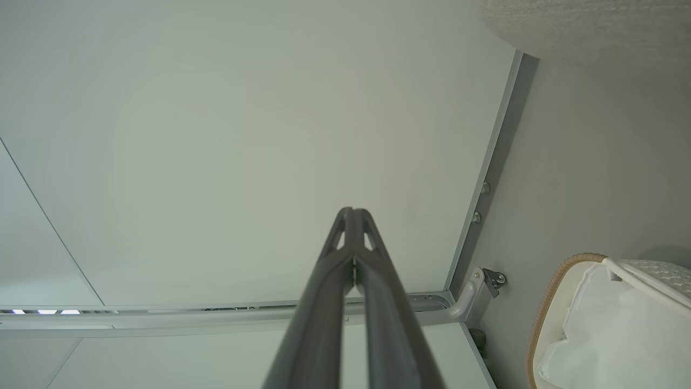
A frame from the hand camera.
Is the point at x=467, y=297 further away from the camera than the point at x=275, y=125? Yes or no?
yes

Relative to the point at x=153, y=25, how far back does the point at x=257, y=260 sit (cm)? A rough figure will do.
Looks like 31 cm.

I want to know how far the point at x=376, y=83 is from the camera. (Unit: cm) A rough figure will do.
58 cm from the camera.

